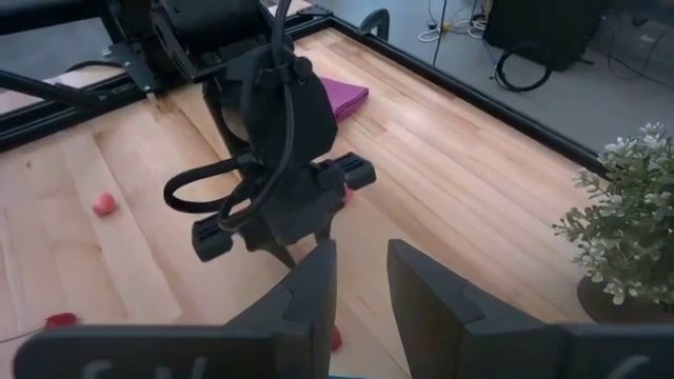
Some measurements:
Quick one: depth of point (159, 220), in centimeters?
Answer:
42.9 cm
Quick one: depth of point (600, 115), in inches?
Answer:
73.8 in
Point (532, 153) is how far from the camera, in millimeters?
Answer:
501 mm
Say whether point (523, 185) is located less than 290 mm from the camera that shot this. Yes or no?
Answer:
no
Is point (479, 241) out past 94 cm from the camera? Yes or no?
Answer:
no
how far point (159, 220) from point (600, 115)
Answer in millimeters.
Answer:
2278 mm
